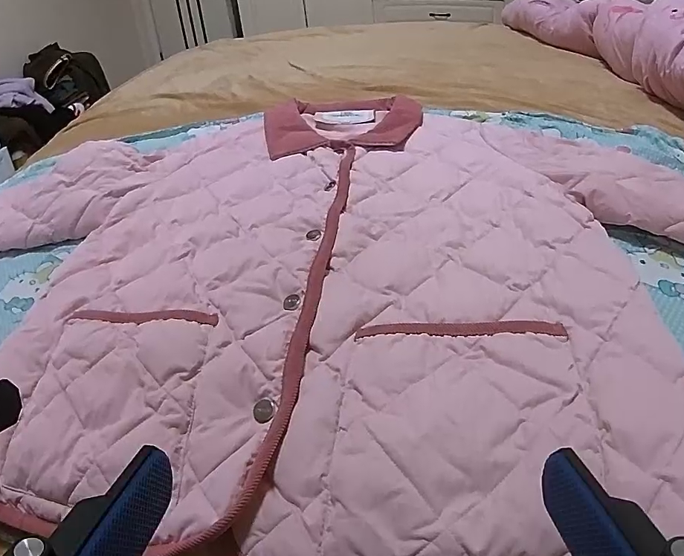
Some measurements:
the surface at 446,65 depth value (mm) = 1017
real distance the surface at 309,230 to the surface at 175,44 (mm) = 3350
depth at the surface at 309,230 (mm) = 438
distance camera to the surface at 383,255 (mm) = 386
